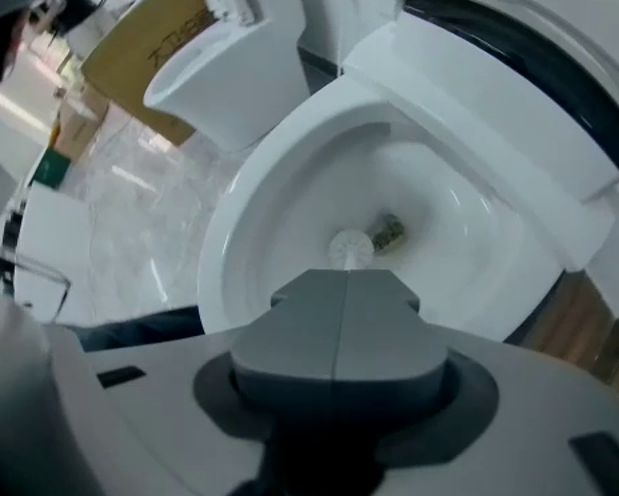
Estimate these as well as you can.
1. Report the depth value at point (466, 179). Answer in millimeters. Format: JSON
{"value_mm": 232}
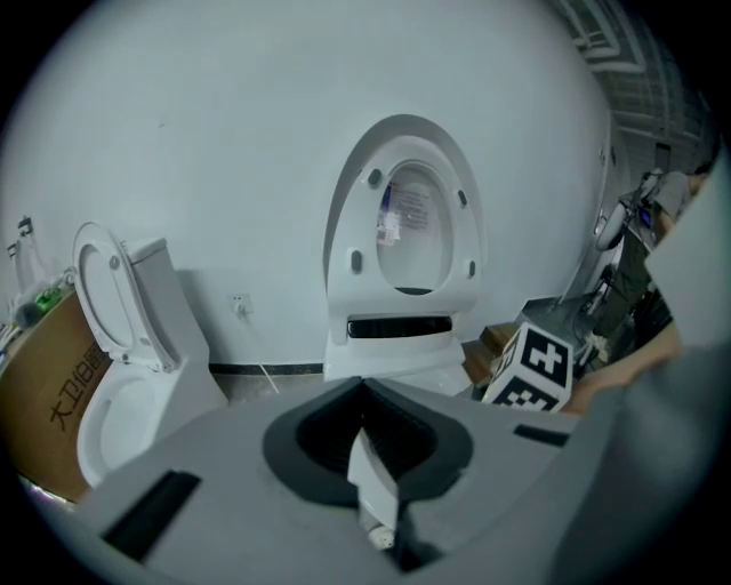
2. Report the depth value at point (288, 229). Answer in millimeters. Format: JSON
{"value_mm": 439}
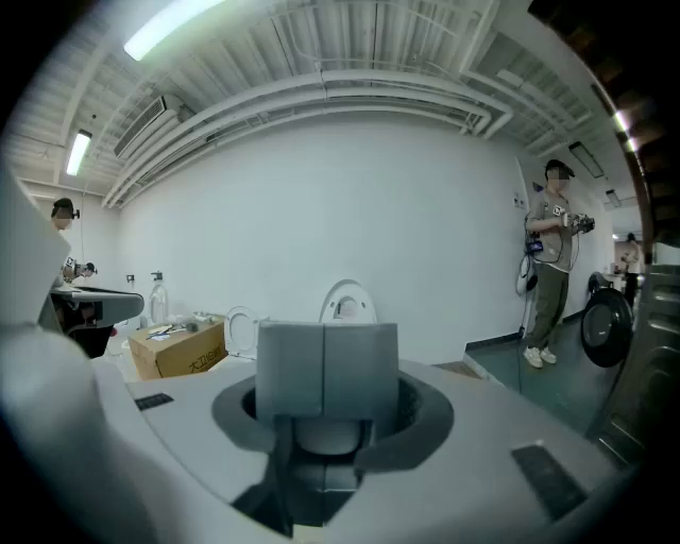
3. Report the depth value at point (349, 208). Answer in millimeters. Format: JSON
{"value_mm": 1243}
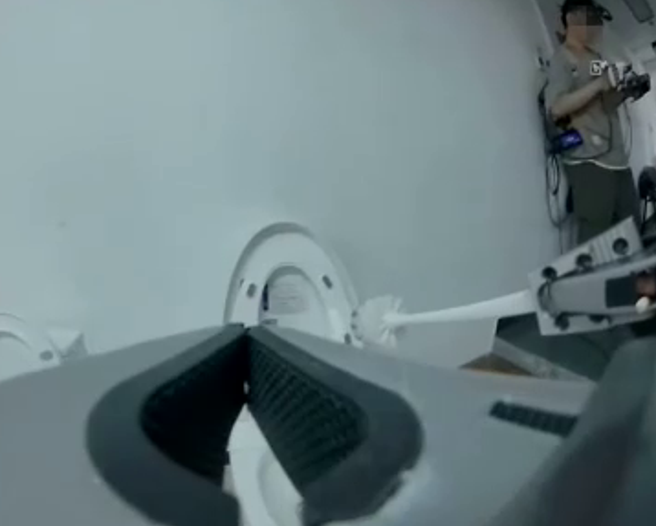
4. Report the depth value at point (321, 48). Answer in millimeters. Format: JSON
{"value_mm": 818}
